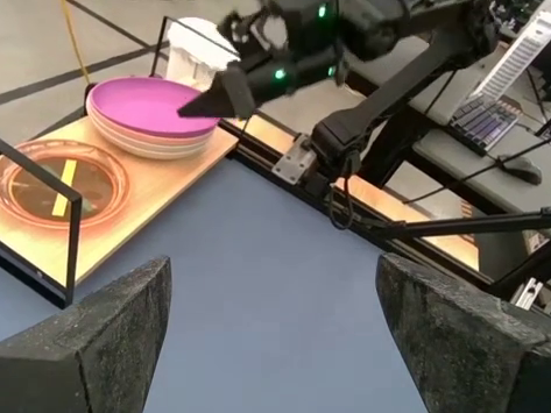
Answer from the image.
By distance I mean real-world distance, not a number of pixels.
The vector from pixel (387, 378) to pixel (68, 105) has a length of 195 centimeters.
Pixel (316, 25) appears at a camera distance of 41 centimeters.
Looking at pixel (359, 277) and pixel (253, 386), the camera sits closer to pixel (253, 386).
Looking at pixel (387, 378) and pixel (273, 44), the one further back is pixel (387, 378).
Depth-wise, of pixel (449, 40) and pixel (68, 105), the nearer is pixel (449, 40).
